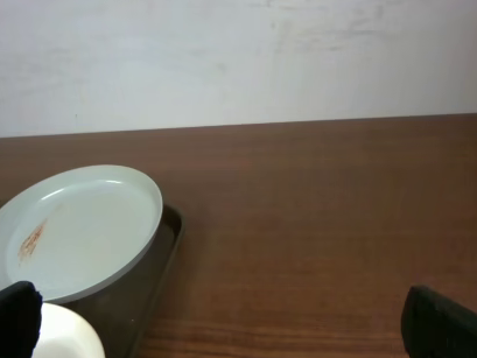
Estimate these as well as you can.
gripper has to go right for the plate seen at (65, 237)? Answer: no
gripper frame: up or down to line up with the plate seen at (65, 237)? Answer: down
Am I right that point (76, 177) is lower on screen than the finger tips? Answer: no
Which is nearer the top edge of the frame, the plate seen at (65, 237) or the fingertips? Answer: the plate seen at (65, 237)
